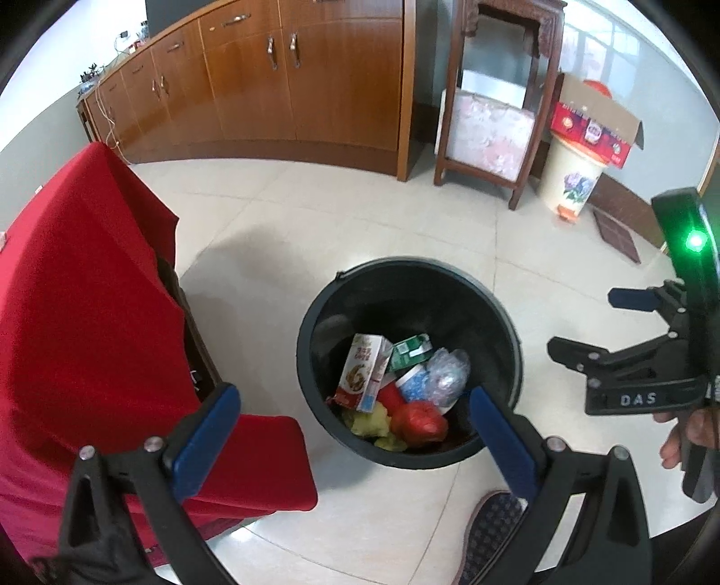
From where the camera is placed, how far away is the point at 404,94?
0.600m

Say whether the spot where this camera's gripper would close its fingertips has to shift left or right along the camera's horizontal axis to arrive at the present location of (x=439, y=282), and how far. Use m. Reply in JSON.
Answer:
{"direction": "right", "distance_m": 0.114}

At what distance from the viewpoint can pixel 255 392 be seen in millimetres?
486

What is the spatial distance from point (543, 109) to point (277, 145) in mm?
939

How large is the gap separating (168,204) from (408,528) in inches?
50.24

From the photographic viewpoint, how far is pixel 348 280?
320 mm

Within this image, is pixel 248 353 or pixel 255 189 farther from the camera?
pixel 255 189

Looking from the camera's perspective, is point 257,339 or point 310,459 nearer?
point 310,459

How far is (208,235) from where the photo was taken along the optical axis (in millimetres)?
748

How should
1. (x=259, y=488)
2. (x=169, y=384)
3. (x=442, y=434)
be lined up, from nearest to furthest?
(x=259, y=488)
(x=169, y=384)
(x=442, y=434)

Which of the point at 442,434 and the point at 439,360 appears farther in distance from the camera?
the point at 439,360

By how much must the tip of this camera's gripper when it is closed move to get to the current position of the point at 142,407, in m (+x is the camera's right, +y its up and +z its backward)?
(-0.113, -0.019, 0.020)

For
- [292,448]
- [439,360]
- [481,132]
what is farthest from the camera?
[481,132]

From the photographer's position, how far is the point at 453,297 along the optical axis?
1.132 ft

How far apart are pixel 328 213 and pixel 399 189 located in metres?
0.258

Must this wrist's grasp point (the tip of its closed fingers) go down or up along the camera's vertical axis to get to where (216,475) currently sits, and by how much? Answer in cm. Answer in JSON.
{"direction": "down", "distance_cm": 8.0}

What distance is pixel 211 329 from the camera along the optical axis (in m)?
0.565

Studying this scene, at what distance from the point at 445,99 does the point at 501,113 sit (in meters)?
0.173

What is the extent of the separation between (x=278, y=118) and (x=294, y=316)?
2.494 feet

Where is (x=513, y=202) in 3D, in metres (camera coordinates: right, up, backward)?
(0.546, 0.355, -0.760)

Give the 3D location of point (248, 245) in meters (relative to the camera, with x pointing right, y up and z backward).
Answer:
(-0.282, 0.171, -0.707)

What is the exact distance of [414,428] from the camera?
0.315 m

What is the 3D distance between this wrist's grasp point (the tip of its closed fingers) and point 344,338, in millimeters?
264

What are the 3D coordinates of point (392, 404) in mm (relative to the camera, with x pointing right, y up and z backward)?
(65, -151, -408)

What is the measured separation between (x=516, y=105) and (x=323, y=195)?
0.746 metres

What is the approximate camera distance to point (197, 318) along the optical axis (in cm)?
58.2

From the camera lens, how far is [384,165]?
0.847 meters
